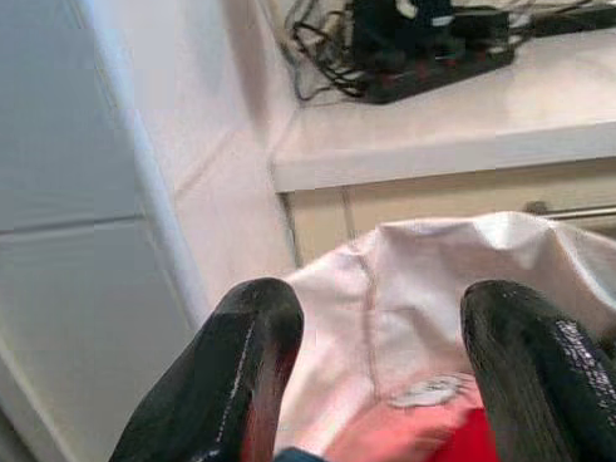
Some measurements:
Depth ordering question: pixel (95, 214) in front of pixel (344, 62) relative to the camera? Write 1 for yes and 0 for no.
1

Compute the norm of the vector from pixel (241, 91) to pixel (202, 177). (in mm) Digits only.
140

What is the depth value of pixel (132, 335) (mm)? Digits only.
307

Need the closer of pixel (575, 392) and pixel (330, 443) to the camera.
pixel (575, 392)

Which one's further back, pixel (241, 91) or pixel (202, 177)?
pixel (241, 91)

